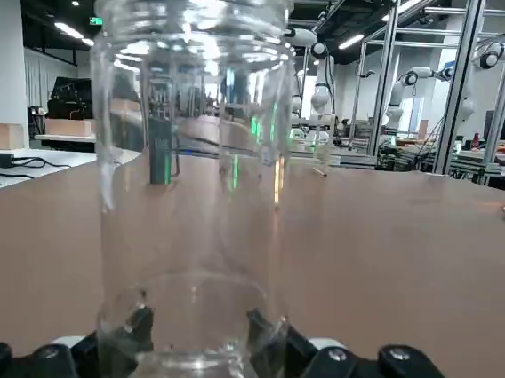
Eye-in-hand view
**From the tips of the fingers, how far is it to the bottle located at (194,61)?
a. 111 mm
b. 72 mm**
a.

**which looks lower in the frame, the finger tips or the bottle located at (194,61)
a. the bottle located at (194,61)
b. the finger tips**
b.

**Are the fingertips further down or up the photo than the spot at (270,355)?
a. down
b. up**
b.

